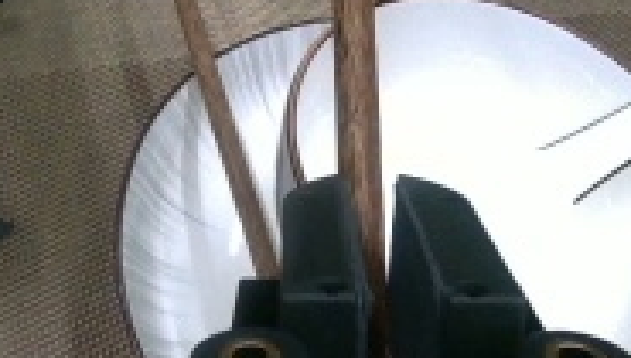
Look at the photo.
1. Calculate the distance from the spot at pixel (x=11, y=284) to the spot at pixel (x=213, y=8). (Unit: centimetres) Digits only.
13.5
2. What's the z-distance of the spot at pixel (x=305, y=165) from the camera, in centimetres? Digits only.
16.7
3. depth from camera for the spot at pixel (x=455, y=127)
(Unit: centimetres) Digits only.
21.1
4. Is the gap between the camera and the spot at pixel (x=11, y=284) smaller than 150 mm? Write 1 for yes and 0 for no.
0
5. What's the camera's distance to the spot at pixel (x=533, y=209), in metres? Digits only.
0.203
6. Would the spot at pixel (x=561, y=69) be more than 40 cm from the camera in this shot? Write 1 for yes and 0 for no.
0
